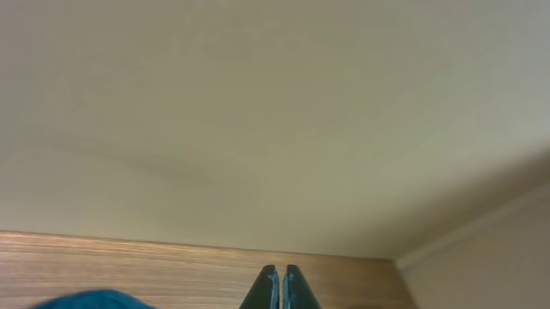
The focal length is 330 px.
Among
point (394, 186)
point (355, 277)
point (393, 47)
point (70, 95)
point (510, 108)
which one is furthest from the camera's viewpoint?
point (355, 277)

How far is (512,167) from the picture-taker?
672 mm

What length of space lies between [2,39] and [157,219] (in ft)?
1.063

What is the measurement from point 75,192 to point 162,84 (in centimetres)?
21.6

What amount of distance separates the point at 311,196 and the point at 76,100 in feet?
1.265

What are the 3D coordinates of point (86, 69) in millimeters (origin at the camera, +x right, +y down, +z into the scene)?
(-181, -82, 319)

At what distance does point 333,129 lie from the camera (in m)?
0.461

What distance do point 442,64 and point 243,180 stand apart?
317 mm

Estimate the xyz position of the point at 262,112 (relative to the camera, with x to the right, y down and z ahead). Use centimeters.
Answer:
(-1.5, -5.2, 41.0)

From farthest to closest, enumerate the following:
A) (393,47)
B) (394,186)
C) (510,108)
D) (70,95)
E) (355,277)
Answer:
(355,277)
(394,186)
(510,108)
(393,47)
(70,95)

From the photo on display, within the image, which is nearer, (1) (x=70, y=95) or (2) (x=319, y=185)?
(1) (x=70, y=95)

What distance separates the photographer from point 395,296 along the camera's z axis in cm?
86.0

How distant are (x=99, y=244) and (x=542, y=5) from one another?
0.694 m

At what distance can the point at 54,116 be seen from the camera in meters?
0.350

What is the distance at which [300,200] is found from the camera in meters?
0.584

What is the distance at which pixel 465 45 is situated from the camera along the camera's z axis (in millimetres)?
387

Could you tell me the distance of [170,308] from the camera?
0.522m

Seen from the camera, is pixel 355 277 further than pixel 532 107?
Yes

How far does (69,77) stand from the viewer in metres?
0.322

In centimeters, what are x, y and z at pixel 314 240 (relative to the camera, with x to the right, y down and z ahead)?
(8.9, 19.6, 72.9)

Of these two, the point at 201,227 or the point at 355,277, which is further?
the point at 355,277

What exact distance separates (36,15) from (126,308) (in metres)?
0.407

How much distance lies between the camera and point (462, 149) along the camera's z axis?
56.8 centimetres
